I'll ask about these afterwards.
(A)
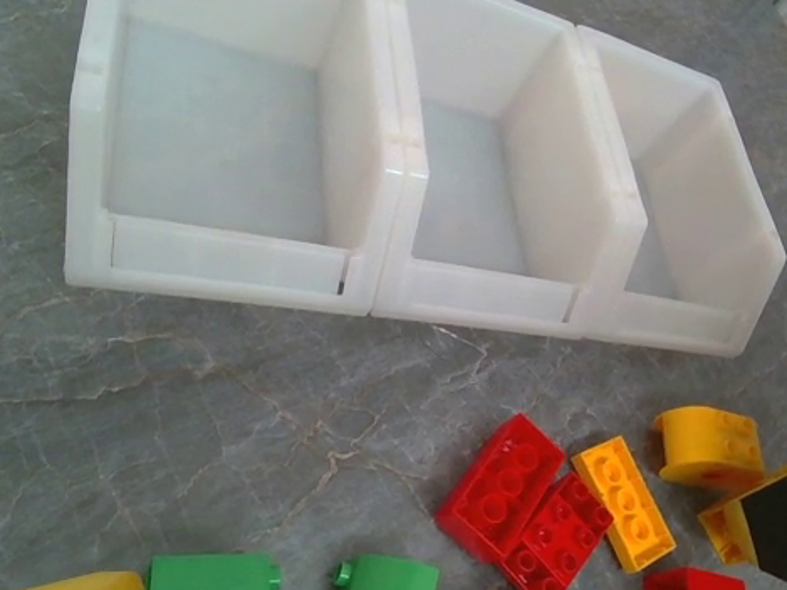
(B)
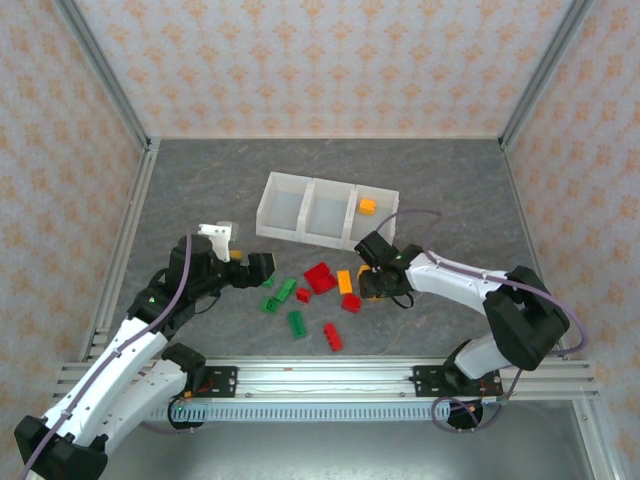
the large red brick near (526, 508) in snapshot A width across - 3.6 centimetres
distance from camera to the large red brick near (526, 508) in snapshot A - 29.9 centimetres
